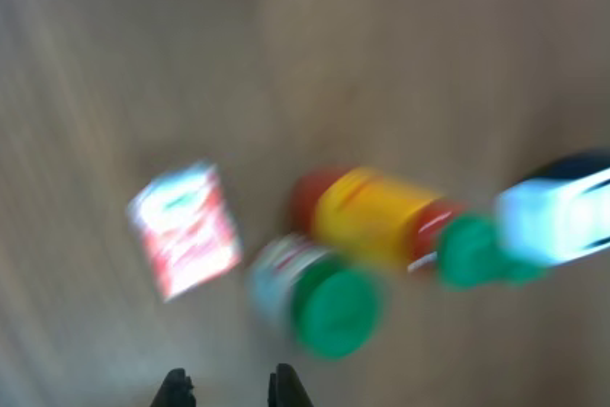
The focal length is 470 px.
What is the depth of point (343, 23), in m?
0.360
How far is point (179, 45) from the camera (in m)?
0.308
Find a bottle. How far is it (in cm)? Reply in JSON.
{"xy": [317, 294], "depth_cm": 30.2}
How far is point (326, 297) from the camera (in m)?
0.305
